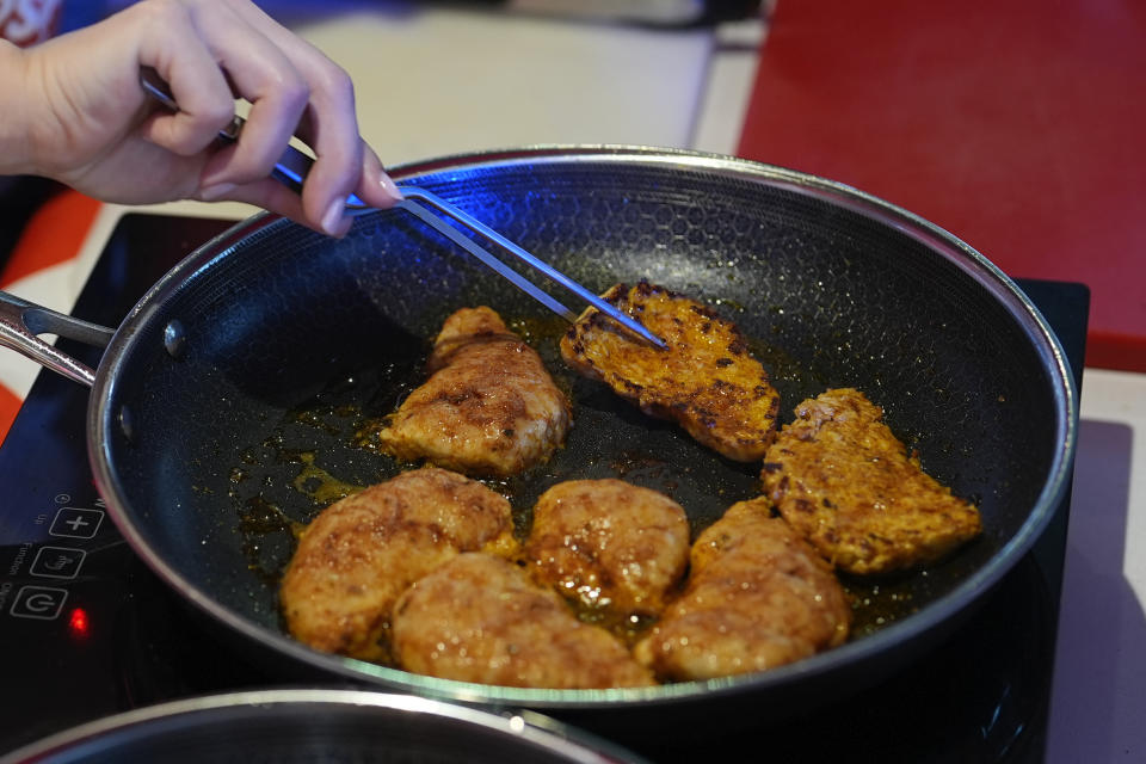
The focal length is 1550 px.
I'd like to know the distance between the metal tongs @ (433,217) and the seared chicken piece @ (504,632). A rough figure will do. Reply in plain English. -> They're about 17 centimetres apart.
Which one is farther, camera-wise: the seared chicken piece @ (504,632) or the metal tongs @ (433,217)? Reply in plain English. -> The metal tongs sits farther back.
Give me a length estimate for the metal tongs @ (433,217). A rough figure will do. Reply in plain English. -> Approximately 20 centimetres.
